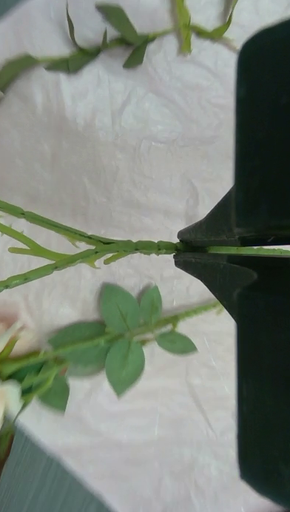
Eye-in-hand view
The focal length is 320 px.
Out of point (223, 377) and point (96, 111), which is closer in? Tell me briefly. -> That would be point (96, 111).
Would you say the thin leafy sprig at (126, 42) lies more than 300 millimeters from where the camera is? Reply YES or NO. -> NO.
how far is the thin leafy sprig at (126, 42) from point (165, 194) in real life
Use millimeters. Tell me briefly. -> That's roughly 119 millimeters.
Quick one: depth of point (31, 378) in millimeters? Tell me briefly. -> The camera is 253 millimeters from point (31, 378).
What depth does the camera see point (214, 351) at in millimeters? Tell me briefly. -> Roughly 316 millimeters from the viewpoint.
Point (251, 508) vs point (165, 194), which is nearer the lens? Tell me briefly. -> Point (165, 194) is nearer the lens.
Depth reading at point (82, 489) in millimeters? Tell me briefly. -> 314 millimeters.
